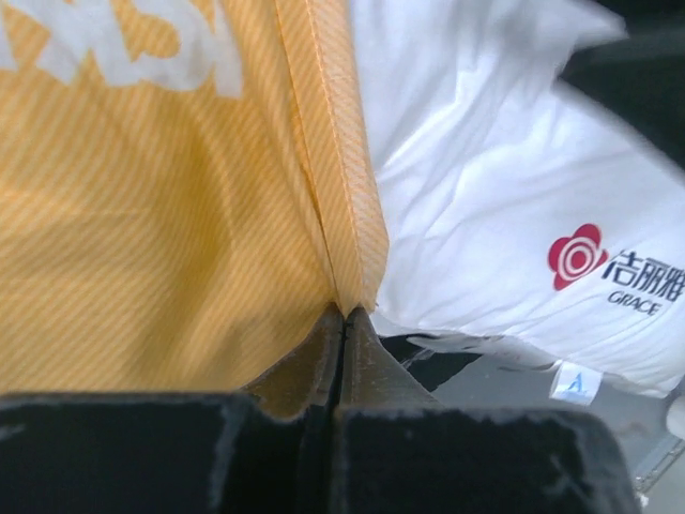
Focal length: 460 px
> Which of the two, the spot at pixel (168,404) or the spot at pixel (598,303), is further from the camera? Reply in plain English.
Between the spot at pixel (168,404) and the spot at pixel (598,303), the greater distance from the camera belongs to the spot at pixel (598,303).
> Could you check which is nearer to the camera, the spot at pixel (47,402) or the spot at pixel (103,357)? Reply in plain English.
In this photo, of the spot at pixel (47,402) and the spot at pixel (103,357), the one closer to the camera is the spot at pixel (47,402).
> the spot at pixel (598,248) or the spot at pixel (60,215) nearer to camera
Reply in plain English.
Depth-wise, of the spot at pixel (598,248) and the spot at pixel (60,215), the nearer is the spot at pixel (60,215).
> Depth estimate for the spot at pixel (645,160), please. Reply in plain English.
Along the camera's viewing axis, the spot at pixel (645,160) is 267 millimeters out.
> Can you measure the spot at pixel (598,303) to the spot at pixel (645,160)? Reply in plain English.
The actual distance between the spot at pixel (598,303) and the spot at pixel (645,160) is close to 95 millimeters.
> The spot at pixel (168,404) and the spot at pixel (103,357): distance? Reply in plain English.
Measured in 3D, the distance from the spot at pixel (168,404) to the spot at pixel (103,357) is 138 millimeters.
